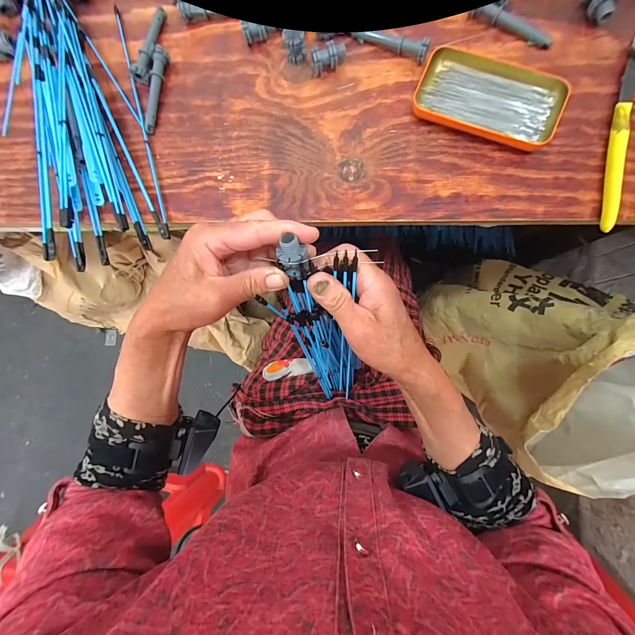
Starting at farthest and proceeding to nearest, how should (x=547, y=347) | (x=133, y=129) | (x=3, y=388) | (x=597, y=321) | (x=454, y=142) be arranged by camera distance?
1. (x=3, y=388)
2. (x=547, y=347)
3. (x=597, y=321)
4. (x=133, y=129)
5. (x=454, y=142)

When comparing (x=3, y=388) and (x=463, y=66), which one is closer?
(x=463, y=66)

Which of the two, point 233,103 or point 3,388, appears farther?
point 3,388

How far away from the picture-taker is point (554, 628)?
0.186 m

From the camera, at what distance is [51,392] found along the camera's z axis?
124.9 cm

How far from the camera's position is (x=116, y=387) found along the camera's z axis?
0.271 meters

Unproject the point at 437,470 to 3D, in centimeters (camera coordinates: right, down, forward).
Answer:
(12.0, 15.4, 30.1)

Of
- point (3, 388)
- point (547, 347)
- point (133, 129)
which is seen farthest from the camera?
point (3, 388)

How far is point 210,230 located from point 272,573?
0.787 feet

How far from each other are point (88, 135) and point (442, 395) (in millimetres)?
466

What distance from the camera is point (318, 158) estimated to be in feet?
1.125

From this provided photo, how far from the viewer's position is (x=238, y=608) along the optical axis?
17.6 cm

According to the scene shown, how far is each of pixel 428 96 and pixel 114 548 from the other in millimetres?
505

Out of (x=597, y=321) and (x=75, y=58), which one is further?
(x=597, y=321)

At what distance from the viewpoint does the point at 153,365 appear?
26.7 centimetres

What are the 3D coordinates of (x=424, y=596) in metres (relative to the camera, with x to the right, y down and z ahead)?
(0.064, 0.168, 0.181)

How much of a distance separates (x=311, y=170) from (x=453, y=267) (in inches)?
29.64

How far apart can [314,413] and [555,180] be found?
1.372ft

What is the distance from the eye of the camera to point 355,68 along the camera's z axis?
1.144 ft

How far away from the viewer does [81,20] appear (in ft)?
1.259

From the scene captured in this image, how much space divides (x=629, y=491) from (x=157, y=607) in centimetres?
50.8

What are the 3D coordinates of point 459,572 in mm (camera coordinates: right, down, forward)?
(98, 176, 207)

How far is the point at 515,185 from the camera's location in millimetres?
321
